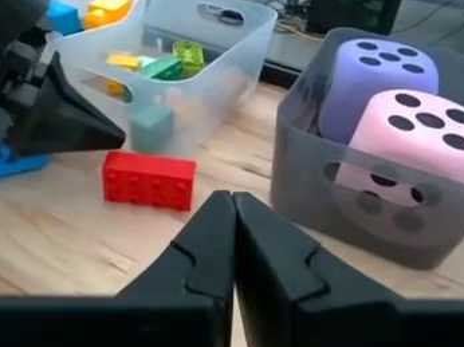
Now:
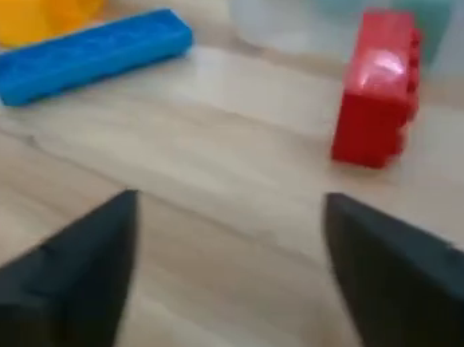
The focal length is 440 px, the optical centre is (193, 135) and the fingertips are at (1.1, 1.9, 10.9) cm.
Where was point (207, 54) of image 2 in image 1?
[56, 169]
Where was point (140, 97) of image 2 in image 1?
[3, 198]
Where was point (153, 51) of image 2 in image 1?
[21, 165]
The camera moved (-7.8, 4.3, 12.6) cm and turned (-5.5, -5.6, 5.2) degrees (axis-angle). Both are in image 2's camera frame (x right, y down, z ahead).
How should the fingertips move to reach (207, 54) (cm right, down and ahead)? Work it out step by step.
Match in image 1: (56, 169)
Lens distortion: small
Without the rotation = (56, 169) rotated by (5.5, 5.6, -5.2) degrees = (104, 136)
Disparity in x = 104 − 207 = -103 px
Pixels from centre = 104 − 193 = -89 px
Depth = (focal length × move right − pixels from centre × move ahead) / disparity = (440 × (-7.8) − (-89) × 12.6) / (-103) = (-3432 − (-1121.4)) / (-103) = -2310.6 / (-103) = 22.4 cm
Right of the camera = (x − centre x) × depth / focal length = (207 − 193) × 22.4 / 440 = 0.7 cm
Down from the camera = (y − centre y) × depth / focal length = (54 − 135) × 22.4 / 440 = -4.1 cm
From the fingertips = (right, down, depth) − fingertips = (0.7, -4.1, 22.4) − (1.1, 1.9, 10.9) = (-0.4, -6.0, 11.5) cm
Would the fingertips close on that exact spot? no
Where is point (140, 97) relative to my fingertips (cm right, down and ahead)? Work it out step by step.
Match in image 1: (3, 198)
Lens distortion: small
Without the rotation = (3, 198) rotated by (5.5, 5.6, -5.2) degrees = (58, 168)
Disparity in x = 58 − 140 = -82 px
Pixels from centre = 58 − 193 = -135 px
Depth = (focal length × move right − pixels from centre × move ahead) / disparity = (440 × (-7.8) − (-135) × 12.6) / (-82) = (-3432 − (-1701)) / (-82) = -1731 / (-82) = 21.1 cm
Right of the camera = (x − centre x) × depth / focal length = (140 − 193) × 21.1 / 440 = -2.5 cm
Down from the camera = (y − centre y) × depth / focal length = (97 − 135) × 21.1 / 440 = -1.8 cm
From the fingertips = (right, down, depth) − fingertips = (-2.5, -1.8, 21.1) − (1.1, 1.9, 10.9) = (-3.6, -3.7, 10.2) cm
Would the fingertips close on that exact spot? no
